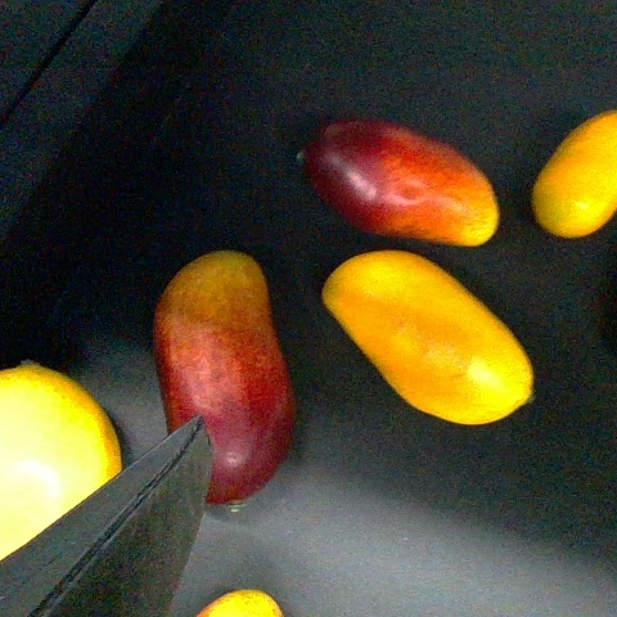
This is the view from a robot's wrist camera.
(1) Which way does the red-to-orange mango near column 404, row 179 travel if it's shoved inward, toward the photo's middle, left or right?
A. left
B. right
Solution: A. left
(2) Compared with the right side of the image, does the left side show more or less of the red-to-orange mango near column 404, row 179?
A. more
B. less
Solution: B. less
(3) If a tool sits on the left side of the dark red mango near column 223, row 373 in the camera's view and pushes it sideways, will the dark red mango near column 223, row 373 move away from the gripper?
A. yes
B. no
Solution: B. no
